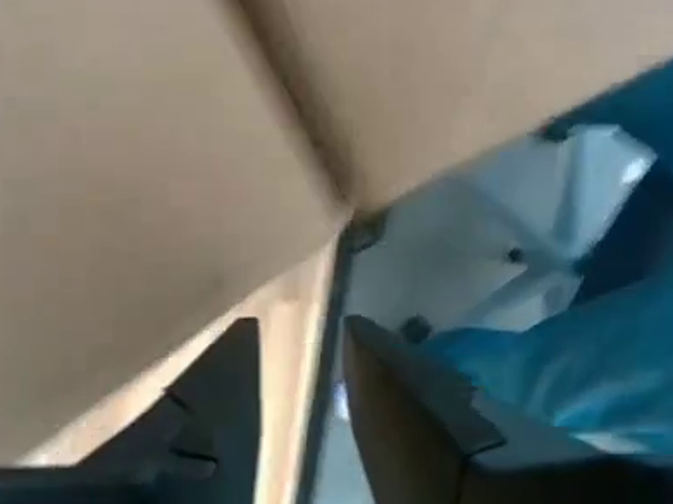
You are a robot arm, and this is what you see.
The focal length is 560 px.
Of point (150,226) and point (185,448), the more distant from the viewpoint is point (150,226).
Measured from the camera, the farther of point (489,463) and point (73,191) is point (73,191).
Ranking point (176,241) and point (413,465) by depth, the farther comes out as point (176,241).
Looking through the camera, point (152,203) is about 165 millimetres away.
